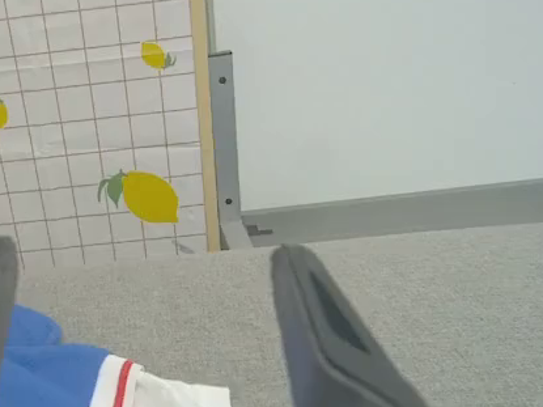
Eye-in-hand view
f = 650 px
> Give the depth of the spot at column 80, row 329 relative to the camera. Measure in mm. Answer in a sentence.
It's roughly 358 mm from the lens.
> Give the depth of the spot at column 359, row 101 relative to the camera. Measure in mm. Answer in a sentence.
It's roughly 1040 mm from the lens.
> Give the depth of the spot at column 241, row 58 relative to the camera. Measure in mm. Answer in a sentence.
It's roughly 975 mm from the lens.
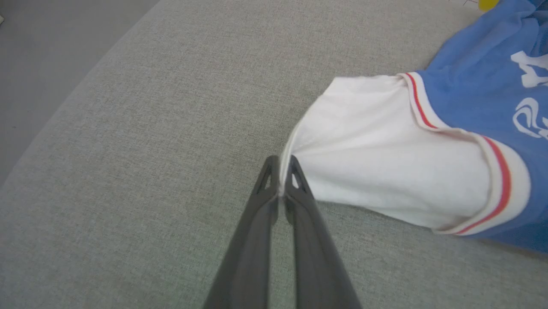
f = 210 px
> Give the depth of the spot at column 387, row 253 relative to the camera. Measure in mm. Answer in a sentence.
It's roughly 135 mm from the lens.
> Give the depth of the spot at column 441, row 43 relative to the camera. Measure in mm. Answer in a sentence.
It's roughly 209 mm from the lens.
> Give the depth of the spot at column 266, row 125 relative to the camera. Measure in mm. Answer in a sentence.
It's roughly 168 mm from the lens.
